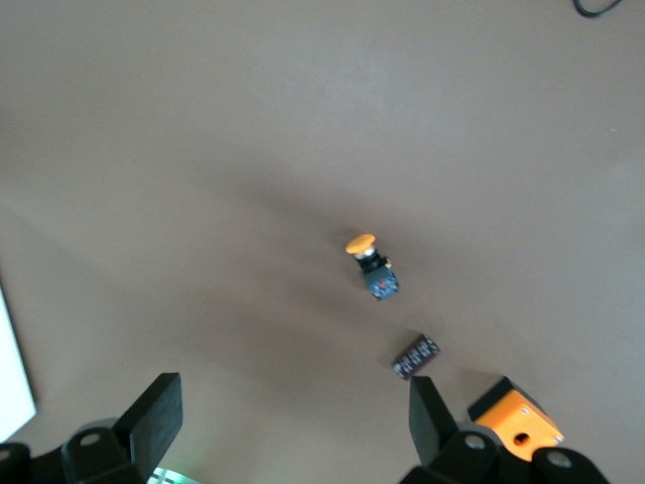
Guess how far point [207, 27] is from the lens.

45.2 cm

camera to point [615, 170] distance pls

46.2 cm

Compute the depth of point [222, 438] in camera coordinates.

59.6 cm

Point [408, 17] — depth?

43.5 cm

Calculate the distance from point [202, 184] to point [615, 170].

50.6 cm

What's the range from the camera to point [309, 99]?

46.4 cm

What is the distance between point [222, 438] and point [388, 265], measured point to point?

37.7 cm

